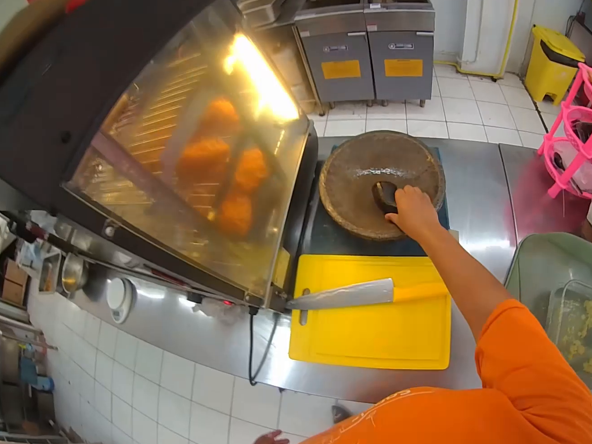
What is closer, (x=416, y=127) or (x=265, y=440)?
(x=265, y=440)

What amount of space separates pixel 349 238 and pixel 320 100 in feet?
5.05

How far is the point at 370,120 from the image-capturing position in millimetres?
1915

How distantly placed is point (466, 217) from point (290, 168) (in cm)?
43.7

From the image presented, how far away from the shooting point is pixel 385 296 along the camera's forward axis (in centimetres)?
53.9

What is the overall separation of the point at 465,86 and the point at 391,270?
2117mm

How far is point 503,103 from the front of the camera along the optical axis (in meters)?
1.64

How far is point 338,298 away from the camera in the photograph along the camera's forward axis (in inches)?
22.86

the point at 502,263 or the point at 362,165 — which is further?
the point at 362,165

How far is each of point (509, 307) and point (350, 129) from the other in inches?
72.32

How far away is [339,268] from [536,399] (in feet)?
1.59

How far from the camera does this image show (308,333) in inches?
22.68

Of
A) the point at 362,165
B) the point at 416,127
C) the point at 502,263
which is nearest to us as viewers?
the point at 502,263

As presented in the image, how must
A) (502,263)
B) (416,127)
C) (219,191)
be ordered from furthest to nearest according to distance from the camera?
(416,127) > (502,263) > (219,191)

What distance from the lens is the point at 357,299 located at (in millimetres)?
560

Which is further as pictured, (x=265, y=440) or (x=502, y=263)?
(x=502, y=263)

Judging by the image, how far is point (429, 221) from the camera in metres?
0.46

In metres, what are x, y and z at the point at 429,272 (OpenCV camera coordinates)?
(0.288, 0.108, 0.542)

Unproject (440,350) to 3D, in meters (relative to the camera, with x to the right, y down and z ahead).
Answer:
(0.283, 0.257, 0.453)

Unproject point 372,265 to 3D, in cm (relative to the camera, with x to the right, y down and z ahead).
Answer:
(16.6, 9.6, 58.5)

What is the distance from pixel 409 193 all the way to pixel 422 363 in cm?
35.0

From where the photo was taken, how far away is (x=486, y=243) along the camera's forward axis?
52.7cm

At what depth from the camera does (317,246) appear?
0.68 meters
